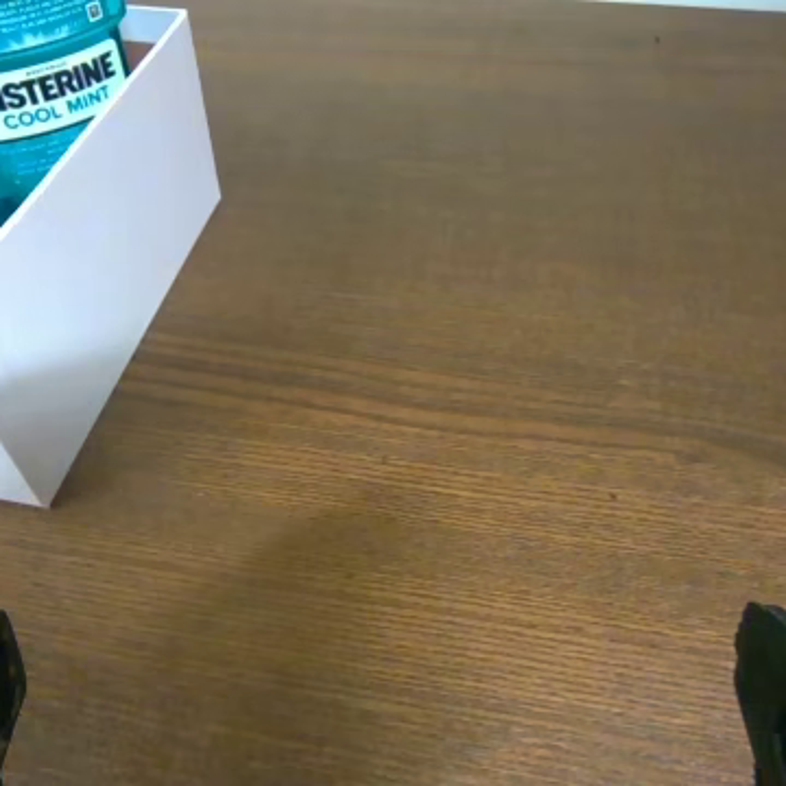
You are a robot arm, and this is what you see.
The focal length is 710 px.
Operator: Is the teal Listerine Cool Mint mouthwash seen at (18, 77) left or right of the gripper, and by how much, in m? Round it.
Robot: left 0.12
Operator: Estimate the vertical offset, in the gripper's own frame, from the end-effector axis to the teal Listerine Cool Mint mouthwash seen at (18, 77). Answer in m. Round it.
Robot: up 0.07
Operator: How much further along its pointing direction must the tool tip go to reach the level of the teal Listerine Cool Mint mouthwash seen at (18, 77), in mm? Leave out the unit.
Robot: 204
